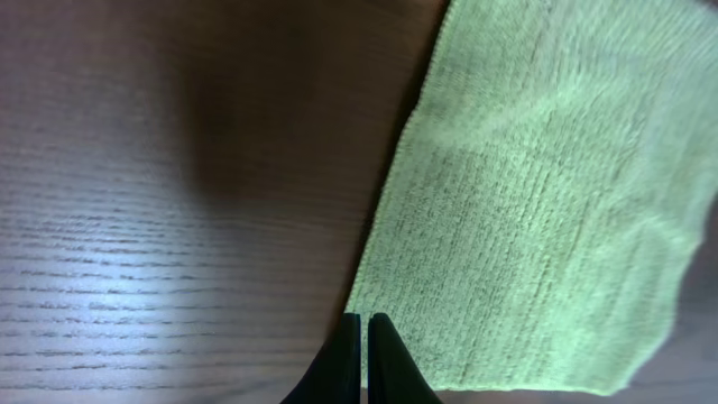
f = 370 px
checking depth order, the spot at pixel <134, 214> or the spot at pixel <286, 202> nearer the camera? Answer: The spot at pixel <134, 214>
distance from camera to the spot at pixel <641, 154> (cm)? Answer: 26.2 cm
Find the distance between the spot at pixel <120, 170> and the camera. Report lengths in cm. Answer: 13.4 cm
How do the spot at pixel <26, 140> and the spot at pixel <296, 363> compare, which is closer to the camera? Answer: The spot at pixel <26, 140>
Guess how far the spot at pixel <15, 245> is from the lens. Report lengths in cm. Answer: 12.6 cm
